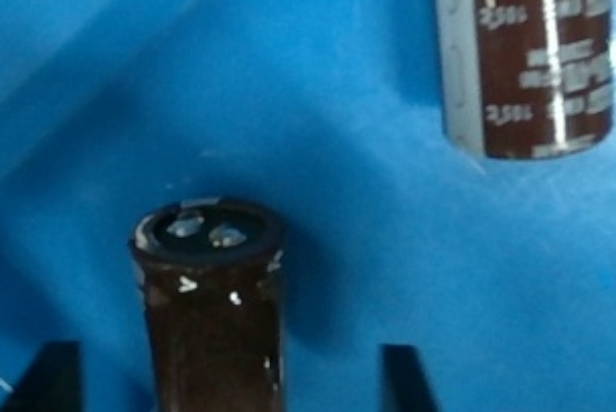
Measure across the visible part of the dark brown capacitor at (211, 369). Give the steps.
Real size ≈ 2.4 cm
Opposite edges: (155, 370), (282, 368)
Size in pixels = √((282 - 155)² + (370 - 368)²) = 127 px
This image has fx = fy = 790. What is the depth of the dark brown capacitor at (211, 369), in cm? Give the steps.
Depth = focal length · real size / size in pixels = 790 · 2.4 / 127 = 14.9 cm
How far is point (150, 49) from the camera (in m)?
0.152
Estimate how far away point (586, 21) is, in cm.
12.4
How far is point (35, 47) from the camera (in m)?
0.123
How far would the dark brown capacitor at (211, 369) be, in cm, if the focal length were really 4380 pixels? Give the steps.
Depth = focal length · real size / size in pixels = 4380 · 2.4 / 127 = 82.8 cm
